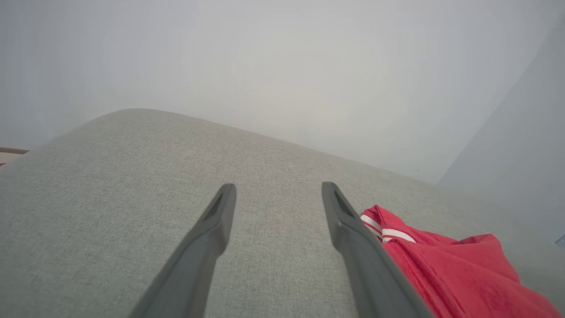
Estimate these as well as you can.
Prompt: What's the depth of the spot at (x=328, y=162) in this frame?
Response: 14.6 inches

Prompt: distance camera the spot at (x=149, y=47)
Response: 22.3 inches

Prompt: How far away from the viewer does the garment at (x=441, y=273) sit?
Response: 7.4 inches

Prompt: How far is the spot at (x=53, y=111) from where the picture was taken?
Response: 25.8 inches

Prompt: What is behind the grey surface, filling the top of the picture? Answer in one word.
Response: Wall

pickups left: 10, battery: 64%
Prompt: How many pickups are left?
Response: 10 pickups

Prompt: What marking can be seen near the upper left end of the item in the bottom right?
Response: It has white stripes.

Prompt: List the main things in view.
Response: Gripper fingers, red cloth, grey fabric surface, pale walls

